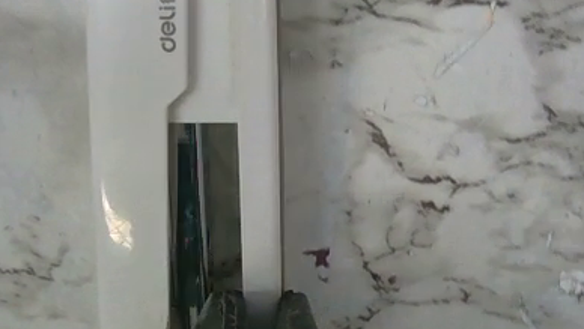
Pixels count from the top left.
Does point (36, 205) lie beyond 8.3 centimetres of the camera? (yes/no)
Yes
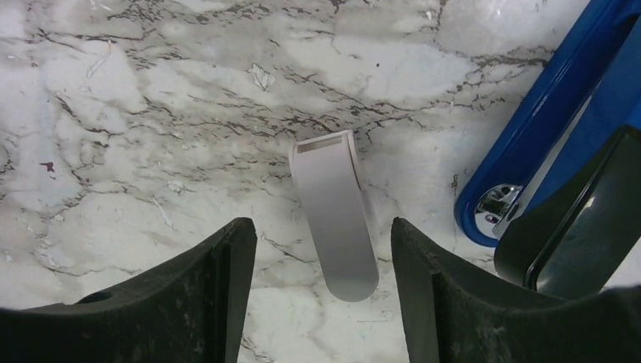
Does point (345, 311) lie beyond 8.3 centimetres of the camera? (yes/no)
Yes
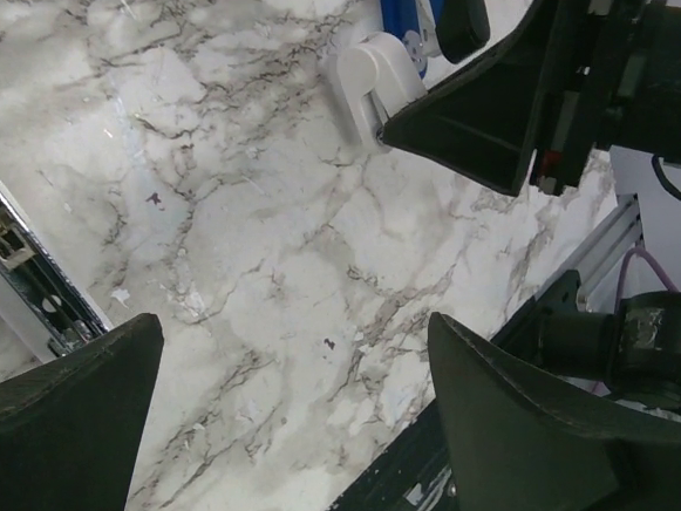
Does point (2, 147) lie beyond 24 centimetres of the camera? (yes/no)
No
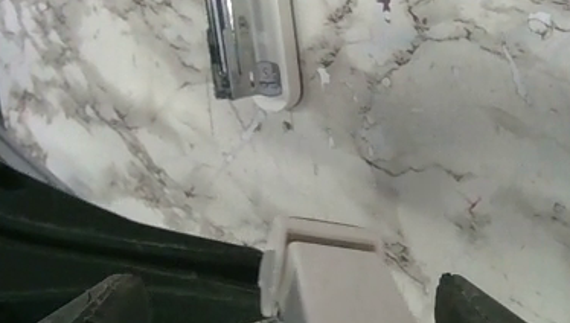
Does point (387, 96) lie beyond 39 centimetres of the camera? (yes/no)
No
